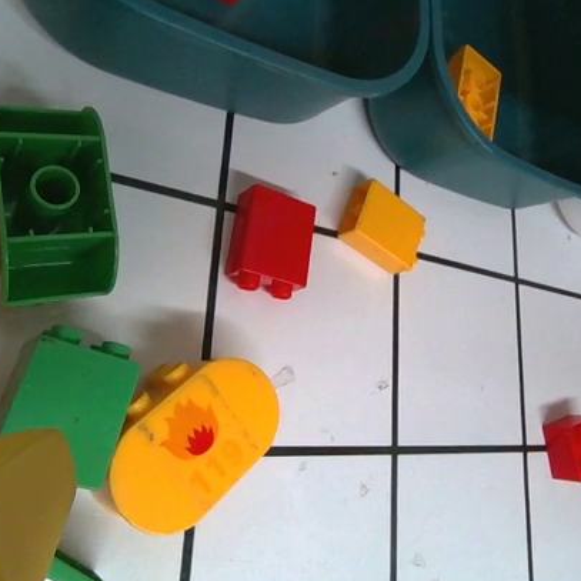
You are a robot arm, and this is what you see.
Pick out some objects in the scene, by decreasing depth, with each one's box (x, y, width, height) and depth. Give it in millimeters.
yellow toy block: [448, 46, 53, 94], 336 mm
yellow toy block: [338, 180, 87, 94], 272 mm
red toy block: [226, 184, 89, 116], 236 mm
yellow oval toy block: [107, 360, 173, 174], 182 mm

